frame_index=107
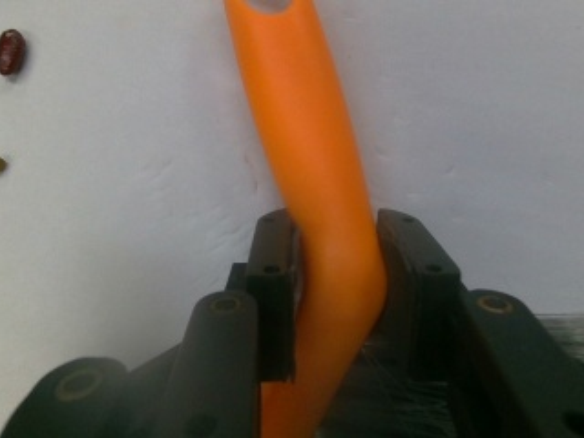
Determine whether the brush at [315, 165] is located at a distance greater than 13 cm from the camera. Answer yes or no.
No.

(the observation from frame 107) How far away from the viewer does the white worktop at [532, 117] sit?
11.2 cm.

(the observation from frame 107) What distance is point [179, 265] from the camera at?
11.1 cm.

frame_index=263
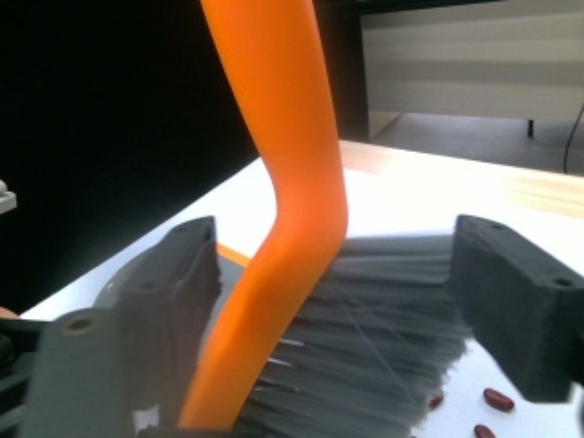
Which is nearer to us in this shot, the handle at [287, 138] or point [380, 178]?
The handle at [287, 138].

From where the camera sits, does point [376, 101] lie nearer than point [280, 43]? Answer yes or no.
No.

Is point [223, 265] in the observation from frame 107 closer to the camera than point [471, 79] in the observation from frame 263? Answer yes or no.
Yes.

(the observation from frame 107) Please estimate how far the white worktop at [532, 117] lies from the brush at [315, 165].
7.4 cm.

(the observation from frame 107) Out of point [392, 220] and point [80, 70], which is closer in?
Point [392, 220].

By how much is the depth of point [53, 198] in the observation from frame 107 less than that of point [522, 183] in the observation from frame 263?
29.8 cm.

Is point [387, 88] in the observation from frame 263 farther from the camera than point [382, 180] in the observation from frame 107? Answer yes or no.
Yes.

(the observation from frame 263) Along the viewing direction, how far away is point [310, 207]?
8.6 cm.

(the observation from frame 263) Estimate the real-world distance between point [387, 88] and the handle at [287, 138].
160.0 cm.

